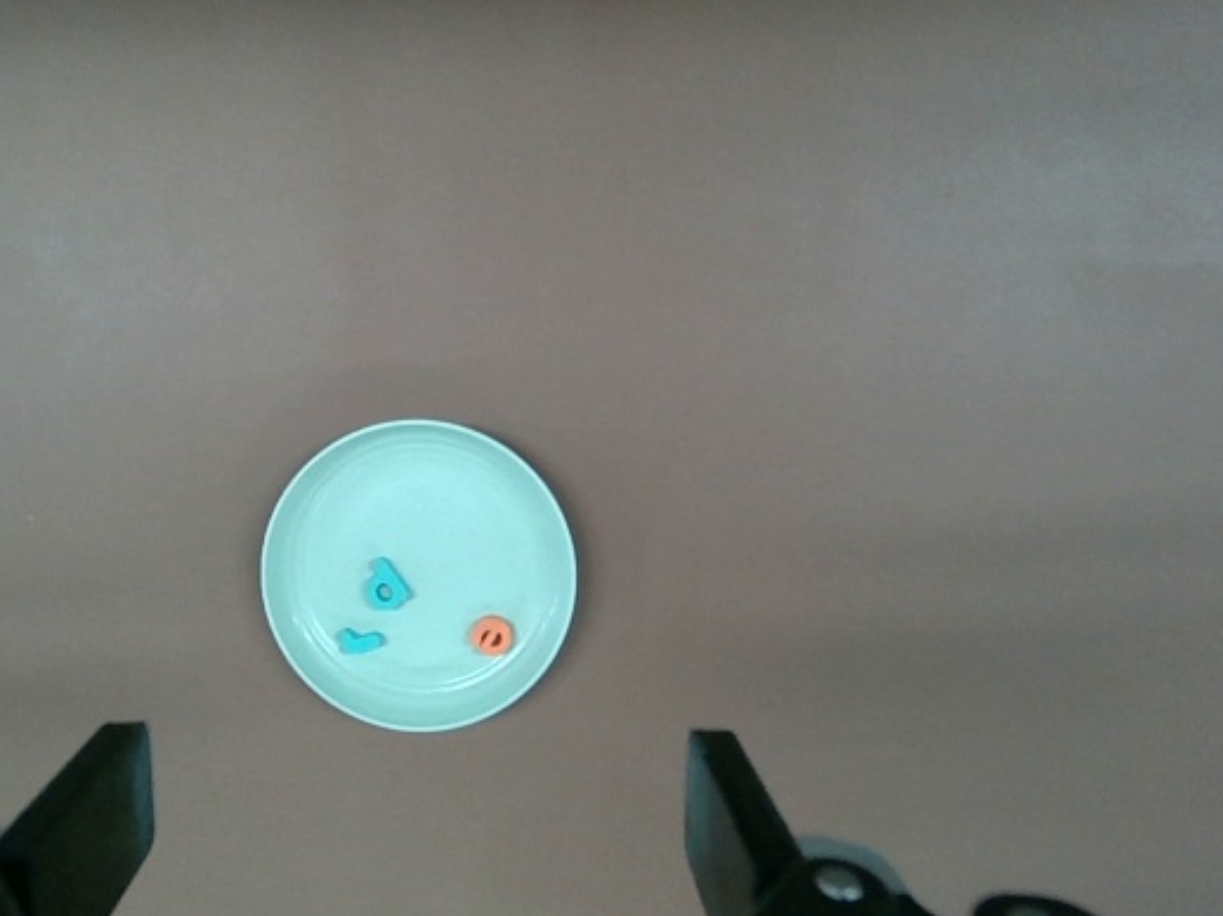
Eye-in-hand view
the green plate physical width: 20.0 cm
